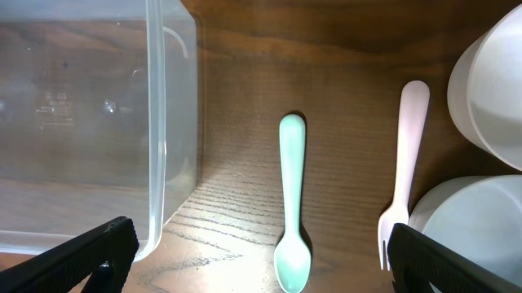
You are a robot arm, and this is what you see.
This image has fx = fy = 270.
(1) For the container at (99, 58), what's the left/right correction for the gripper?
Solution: 6.0in to the left.
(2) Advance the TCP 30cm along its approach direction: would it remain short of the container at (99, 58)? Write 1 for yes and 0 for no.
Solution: 0
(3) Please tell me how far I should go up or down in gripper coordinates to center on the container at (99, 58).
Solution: 1.7in up.
